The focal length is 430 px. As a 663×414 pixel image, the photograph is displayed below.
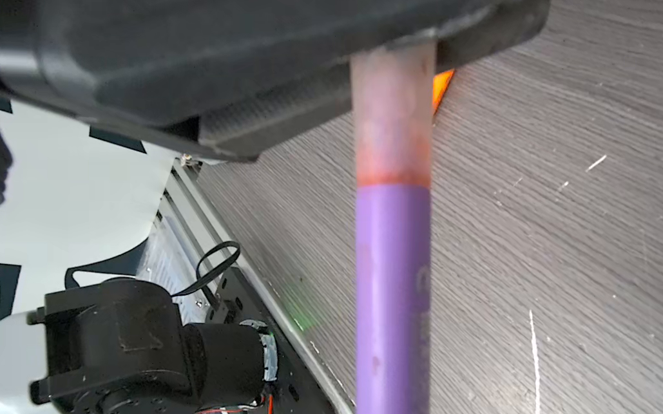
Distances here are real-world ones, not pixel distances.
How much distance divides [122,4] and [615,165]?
20.3 cm

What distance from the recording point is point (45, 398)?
0.840 ft

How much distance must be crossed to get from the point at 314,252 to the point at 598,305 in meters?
0.220

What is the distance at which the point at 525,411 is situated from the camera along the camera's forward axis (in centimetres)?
19.7

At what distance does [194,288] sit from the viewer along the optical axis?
0.441m

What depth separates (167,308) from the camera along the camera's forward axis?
0.303 metres

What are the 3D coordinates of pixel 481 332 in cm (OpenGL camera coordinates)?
(8.4, -6.6, -22.6)

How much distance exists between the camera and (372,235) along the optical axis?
7.9 centimetres

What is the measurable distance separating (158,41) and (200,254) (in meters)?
0.455

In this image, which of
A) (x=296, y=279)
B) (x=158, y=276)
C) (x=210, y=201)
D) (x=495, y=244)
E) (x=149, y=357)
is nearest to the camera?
(x=495, y=244)

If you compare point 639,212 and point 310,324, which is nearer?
point 639,212

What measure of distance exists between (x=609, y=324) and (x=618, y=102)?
99mm

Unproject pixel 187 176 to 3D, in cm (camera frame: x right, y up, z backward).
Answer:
(-16.7, 2.8, -56.5)

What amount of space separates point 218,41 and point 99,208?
22.94 inches

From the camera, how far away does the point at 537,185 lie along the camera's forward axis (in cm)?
22.1

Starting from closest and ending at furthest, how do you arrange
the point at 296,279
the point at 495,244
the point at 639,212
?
the point at 639,212
the point at 495,244
the point at 296,279

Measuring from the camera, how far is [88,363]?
0.263 m

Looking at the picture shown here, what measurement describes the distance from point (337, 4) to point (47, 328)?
0.932ft

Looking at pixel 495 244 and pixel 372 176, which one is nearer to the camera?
pixel 372 176

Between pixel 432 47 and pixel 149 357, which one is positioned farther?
pixel 149 357

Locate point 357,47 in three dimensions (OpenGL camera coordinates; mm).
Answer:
(5, 23, -75)

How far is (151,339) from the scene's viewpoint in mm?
279

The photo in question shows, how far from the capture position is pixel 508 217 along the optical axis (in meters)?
0.229
